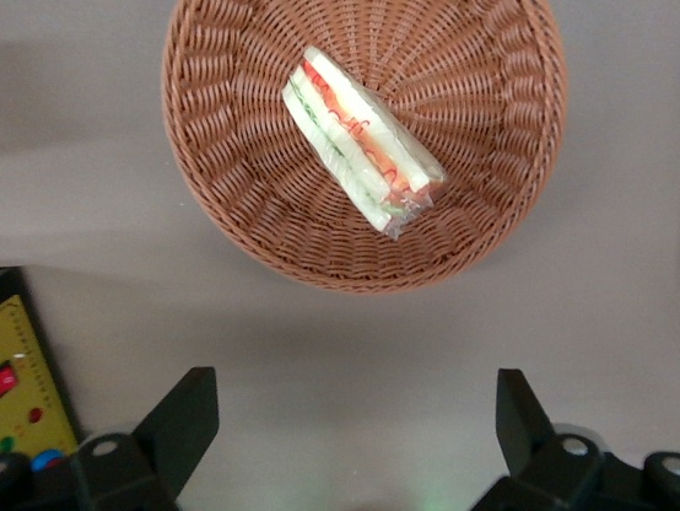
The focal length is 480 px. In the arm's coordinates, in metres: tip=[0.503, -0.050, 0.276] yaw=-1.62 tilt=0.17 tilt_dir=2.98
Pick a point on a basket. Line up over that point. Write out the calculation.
Basket: at (235, 32)
Spot straight below the gripper: (379, 233)
Gap right in the picture ~ -0.112 m
Gap up in the picture ~ 0.124 m
Picture right, in the arm's axes = (cos(yaw), sin(yaw)) = (cos(-1.62), sin(-1.62)) = (-0.049, -0.999)
Picture up, in the arm's axes = (-sin(yaw), cos(yaw)) = (0.999, -0.049)
Move = gap right * picture right + gap up * picture up = -0.112 * (-0.049, -0.999) + 0.124 * (0.999, -0.049) = (0.129, 0.106) m
Goal = tip + move = (0.503, -0.050) + (0.129, 0.106) = (0.632, 0.056) m
Length of the move = sqrt(0.129**2 + 0.106**2) = 0.167 m
Lined up to begin with (within 0.02 m)? 0.167 >= 0.02, so no
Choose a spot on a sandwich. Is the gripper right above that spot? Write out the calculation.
Sandwich: at (360, 143)
Spot straight below the gripper: (379, 233)
Gap right in the picture ~ -0.012 m
Gap up in the picture ~ 0.050 m
Picture right, in the arm's axes = (cos(yaw), sin(yaw)) = (cos(-1.62), sin(-1.62)) = (-0.049, -0.999)
Picture up, in the arm's axes = (-sin(yaw), cos(yaw)) = (0.999, -0.049)
Move = gap right * picture right + gap up * picture up = -0.012 * (-0.049, -0.999) + 0.050 * (0.999, -0.049) = (0.051, 0.010) m
Goal = tip + move = (0.503, -0.050) + (0.051, 0.010) = (0.554, -0.040) m
Length of the move = sqrt(0.051**2 + 0.010**2) = 0.052 m
Lined up (within 0.02 m)? 0.052 >= 0.02, so no
